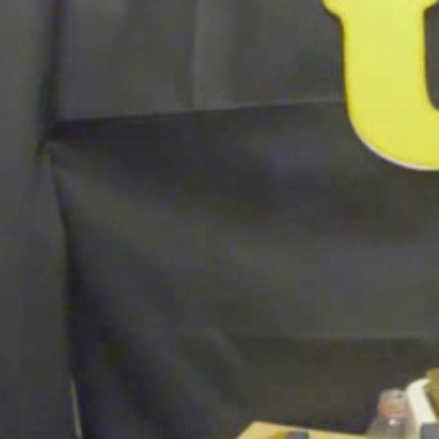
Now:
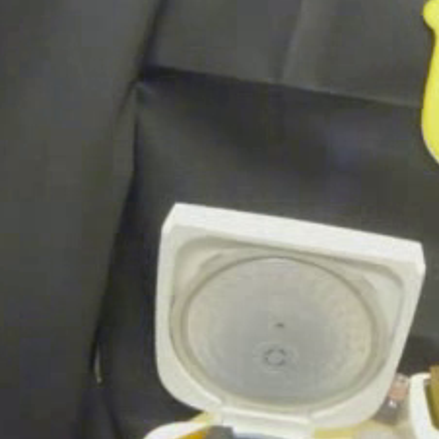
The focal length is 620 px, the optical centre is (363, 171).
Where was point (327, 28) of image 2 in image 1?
[226, 38]
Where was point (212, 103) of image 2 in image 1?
[130, 142]
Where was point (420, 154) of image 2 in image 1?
[358, 149]
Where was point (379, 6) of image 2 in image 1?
[278, 5]
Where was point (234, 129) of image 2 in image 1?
[158, 163]
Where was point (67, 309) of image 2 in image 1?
[42, 388]
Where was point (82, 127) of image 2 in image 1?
[2, 195]
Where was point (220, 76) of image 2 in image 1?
[130, 112]
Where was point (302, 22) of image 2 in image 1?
[199, 37]
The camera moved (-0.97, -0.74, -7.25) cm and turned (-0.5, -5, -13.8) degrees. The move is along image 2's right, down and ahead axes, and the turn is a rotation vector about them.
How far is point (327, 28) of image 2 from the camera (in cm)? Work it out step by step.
In image 1: (226, 38)
Lens distortion: too large to triangulate
Depth by eye ≈ 110.5 cm
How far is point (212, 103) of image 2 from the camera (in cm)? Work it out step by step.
In image 1: (130, 142)
Lens distortion: too large to triangulate
Depth by eye ≈ 115.7 cm
